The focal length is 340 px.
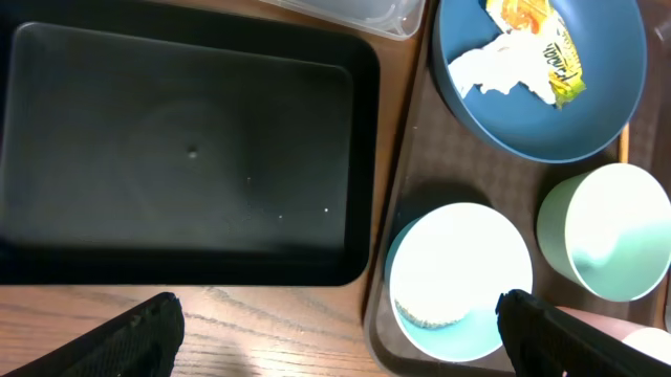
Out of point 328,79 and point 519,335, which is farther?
point 328,79

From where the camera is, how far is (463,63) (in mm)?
285

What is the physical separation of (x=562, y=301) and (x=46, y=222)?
0.44 m

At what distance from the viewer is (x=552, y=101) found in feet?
1.02

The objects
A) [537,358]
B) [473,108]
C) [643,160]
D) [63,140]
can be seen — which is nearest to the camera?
[537,358]

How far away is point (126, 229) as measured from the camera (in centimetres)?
24.8

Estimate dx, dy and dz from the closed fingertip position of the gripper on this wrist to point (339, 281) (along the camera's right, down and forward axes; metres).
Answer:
(0.002, 0.034, 0.155)

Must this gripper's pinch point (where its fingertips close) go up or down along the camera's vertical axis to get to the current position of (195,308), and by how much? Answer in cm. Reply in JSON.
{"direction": "down", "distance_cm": 5.8}

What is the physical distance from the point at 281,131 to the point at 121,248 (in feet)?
0.48

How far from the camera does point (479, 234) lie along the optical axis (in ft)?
0.98

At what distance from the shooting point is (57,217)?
238mm

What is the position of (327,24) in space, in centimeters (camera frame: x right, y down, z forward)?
(-0.9, -13.9, 28.5)

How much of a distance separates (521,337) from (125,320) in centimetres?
9.5

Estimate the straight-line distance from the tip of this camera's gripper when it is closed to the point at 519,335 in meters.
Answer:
0.05

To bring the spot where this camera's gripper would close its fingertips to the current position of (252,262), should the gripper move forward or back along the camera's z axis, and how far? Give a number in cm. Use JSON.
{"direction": "forward", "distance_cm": 17.1}

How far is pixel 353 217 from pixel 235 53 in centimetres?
16.0

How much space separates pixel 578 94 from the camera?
320 millimetres

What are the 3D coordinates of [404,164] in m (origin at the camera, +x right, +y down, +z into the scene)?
(0.057, -0.021, 0.296)

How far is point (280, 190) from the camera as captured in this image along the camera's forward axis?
273mm

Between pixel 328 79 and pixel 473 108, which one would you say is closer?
pixel 328 79

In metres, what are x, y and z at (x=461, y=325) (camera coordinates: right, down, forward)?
(0.106, 0.117, 0.290)

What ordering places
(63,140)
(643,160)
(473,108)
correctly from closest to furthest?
(63,140) < (473,108) < (643,160)

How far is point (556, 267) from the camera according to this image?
12.30 inches

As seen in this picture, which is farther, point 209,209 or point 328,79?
point 328,79

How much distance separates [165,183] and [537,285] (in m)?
0.34

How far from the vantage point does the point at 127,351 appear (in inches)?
2.89

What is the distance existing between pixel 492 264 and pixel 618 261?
0.431ft
